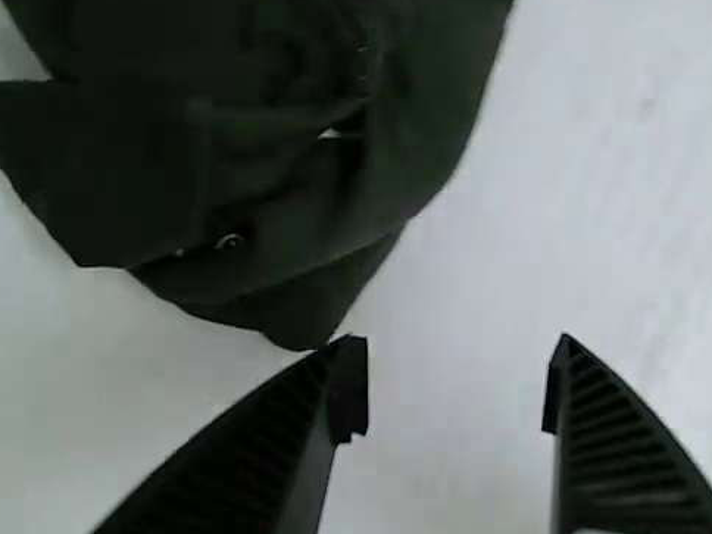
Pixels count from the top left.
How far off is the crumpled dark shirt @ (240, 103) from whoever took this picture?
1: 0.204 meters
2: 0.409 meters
1

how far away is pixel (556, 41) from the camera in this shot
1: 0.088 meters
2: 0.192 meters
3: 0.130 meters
2

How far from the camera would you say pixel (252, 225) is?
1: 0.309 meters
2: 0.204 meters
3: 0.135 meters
2

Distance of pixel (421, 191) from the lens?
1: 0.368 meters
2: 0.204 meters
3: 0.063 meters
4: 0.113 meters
2

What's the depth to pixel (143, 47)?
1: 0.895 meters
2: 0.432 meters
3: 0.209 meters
3

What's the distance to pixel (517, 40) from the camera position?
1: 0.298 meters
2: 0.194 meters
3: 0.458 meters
2

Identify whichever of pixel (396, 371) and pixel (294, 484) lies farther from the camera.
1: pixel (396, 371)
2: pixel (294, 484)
1

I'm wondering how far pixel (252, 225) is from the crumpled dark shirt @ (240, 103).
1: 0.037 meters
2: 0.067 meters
1

